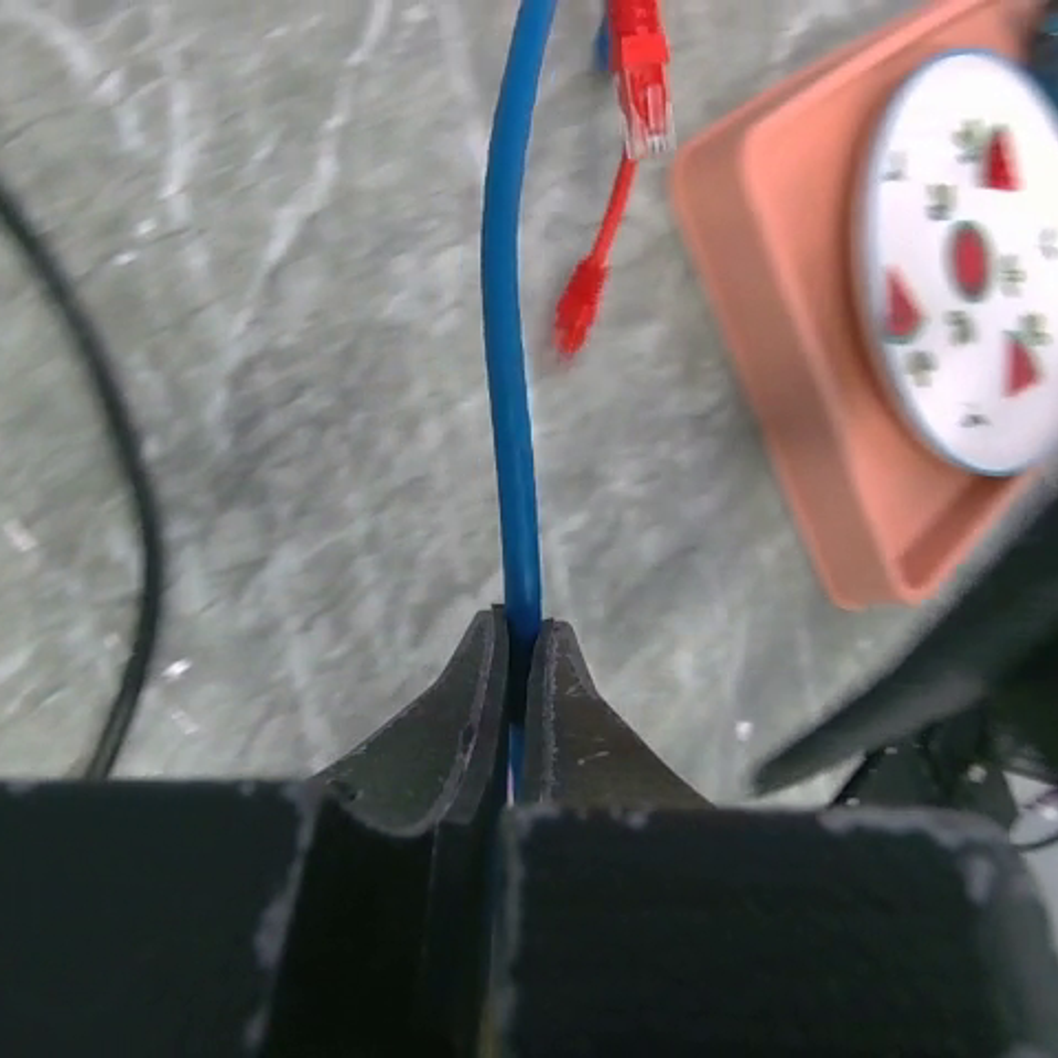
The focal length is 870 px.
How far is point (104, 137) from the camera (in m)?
0.243
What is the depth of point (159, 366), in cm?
25.4
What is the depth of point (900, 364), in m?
0.402
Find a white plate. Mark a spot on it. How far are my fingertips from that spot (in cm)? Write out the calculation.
Where the fingertips would meet: pixel (531, 637), depth ≈ 14.9 cm
White plate: pixel (977, 241), depth ≈ 43.8 cm
Ahead = object depth − fingertip depth = 43.8 − 14.9 = 28.9 cm
Right of the fingertips ≈ 21.6 cm
Down from the fingertips ≈ -16.8 cm
Distance = √(ahead² + right² + down²) = √(28.9² + 21.6² + (-16.8)²) = 39.8 cm
